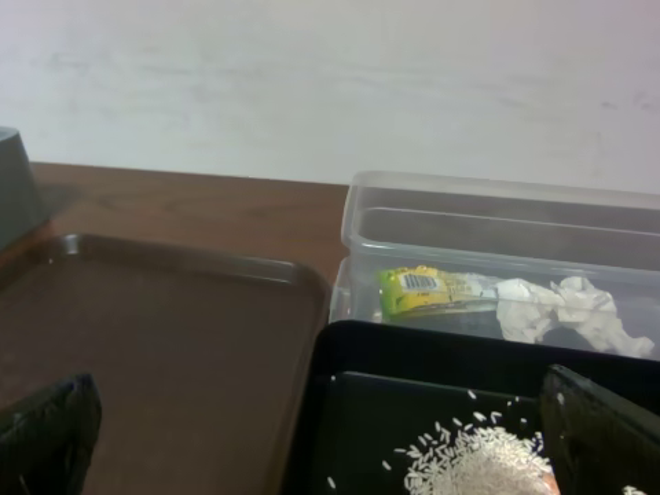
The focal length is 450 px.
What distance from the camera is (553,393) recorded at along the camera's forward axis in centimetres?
8.9

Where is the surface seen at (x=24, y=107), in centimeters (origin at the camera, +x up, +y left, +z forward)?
(19.5, 42.8, 59.9)

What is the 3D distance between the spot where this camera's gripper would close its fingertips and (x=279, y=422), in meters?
0.20

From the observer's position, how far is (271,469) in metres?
0.25

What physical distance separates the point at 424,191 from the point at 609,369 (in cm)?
18.5

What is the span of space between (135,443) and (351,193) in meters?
0.24

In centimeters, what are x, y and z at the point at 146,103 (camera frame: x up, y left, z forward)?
(19.3, 24.6, 58.4)

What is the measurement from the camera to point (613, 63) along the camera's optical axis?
1.706 ft

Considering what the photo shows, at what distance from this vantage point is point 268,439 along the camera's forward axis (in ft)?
0.89

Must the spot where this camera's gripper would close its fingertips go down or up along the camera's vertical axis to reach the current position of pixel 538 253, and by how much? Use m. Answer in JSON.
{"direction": "up", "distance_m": 0.029}

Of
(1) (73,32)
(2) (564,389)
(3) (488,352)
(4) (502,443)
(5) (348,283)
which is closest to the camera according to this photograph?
(2) (564,389)

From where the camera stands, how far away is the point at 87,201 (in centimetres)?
53.6

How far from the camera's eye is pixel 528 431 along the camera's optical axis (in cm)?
29.1

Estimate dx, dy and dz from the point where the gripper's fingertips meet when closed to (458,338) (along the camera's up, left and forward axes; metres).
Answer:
(-0.027, -0.091, 0.209)

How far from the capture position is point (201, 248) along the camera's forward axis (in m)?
0.46

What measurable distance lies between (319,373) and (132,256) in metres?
0.24

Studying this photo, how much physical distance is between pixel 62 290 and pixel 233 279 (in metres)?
0.15

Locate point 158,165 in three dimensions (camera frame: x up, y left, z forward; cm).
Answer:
(11.7, 24.5, 62.6)

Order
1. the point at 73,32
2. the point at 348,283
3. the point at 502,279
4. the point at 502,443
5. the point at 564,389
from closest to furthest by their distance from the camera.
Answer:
the point at 564,389 → the point at 502,443 → the point at 502,279 → the point at 348,283 → the point at 73,32

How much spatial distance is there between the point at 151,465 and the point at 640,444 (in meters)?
0.26

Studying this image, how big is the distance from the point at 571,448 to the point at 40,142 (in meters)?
0.74

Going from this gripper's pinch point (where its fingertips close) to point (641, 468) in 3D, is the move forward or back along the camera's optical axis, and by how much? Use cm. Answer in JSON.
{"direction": "back", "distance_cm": 3.0}

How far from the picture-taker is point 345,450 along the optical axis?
26.9 centimetres

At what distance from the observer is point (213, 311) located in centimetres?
37.1

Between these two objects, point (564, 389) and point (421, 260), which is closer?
point (564, 389)

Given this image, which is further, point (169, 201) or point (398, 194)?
point (169, 201)

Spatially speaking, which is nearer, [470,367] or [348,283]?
[470,367]
